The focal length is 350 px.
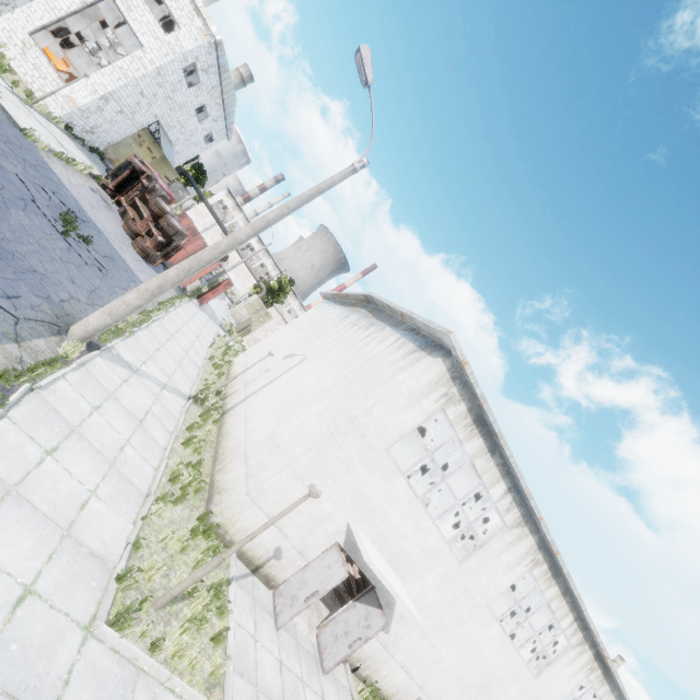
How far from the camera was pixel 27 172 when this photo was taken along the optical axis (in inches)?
495

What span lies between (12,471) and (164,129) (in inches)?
1316

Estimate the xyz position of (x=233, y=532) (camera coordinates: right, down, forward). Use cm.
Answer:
(-306, 478, 920)

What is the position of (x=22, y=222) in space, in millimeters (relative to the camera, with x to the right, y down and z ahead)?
(-9345, -3635, 9984)

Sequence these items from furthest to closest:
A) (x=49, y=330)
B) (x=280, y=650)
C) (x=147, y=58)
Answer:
(x=147, y=58)
(x=280, y=650)
(x=49, y=330)

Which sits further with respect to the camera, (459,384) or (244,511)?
(459,384)

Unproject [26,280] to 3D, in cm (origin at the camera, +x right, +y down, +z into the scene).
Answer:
(-780, -168, 845)

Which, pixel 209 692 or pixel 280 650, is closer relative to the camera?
pixel 209 692

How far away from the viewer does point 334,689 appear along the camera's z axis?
980 cm

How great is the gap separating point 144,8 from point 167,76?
10.5 feet

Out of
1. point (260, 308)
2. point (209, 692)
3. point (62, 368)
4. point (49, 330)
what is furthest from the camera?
point (260, 308)

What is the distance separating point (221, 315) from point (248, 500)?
1124 inches

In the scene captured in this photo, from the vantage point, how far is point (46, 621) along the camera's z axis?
14.3 feet

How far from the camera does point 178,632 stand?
5773 mm

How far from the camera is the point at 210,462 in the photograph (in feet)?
38.0

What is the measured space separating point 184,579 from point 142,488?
8.01 ft

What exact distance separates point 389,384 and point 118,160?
3158 cm

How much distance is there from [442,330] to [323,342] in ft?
25.9

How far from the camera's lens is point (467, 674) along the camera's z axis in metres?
13.2

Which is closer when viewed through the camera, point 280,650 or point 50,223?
point 280,650

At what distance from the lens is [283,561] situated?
983 cm

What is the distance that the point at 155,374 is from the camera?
39.0 ft

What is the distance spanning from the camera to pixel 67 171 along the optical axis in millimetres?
17094
